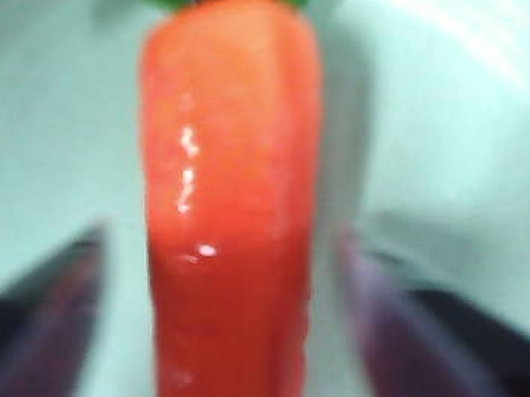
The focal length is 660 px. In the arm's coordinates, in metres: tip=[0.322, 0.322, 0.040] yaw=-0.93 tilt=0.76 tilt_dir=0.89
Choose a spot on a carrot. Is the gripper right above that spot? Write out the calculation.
Carrot: at (228, 202)
Where the gripper would land: (224, 237)
Error right in the picture ≈ 0.005 m
Error up in the picture ≈ 0.004 m
Picture right, in the arm's axes = (cos(yaw), sin(yaw)) = (cos(-0.93), sin(-0.93)) = (0.598, -0.802)
Picture up, in the arm's axes = (-sin(yaw), cos(yaw)) = (0.802, 0.598)
Move = error right × picture right + error up × picture up = 0.005 × (0.598, -0.802) + 0.004 × (0.802, 0.598) = (0.006, -0.002) m
Target = tip + move = (0.322, 0.322) + (0.006, -0.002) = (0.328, 0.320) m
Distance to move = √(0.006² + (-0.002)²) = 0.006 m
Lined up (within 0.02 m)? 0.006 < 0.02, so yes
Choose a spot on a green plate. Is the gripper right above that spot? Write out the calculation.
Green plate: at (508, 128)
Where the gripper would land: (224, 237)
Error right in the picture ≈ 0.061 m
Error up in the picture ≈ 0.026 m
Picture right, in the arm's axes = (cos(yaw), sin(yaw)) = (cos(-0.93), sin(-0.93)) = (0.598, -0.802)
Picture up, in the arm's axes = (-sin(yaw), cos(yaw)) = (0.802, 0.598)
Move = error right × picture right + error up × picture up = 0.061 × (0.598, -0.802) + 0.026 × (0.802, 0.598) = (0.057, -0.033) m
Target = tip + move = (0.322, 0.322) + (0.057, -0.033) = (0.379, 0.289) m
Distance to move = √(0.057² + (-0.033)²) = 0.066 m
Lined up (within 0.02 m)? 0.066 ≥ 0.02, so no
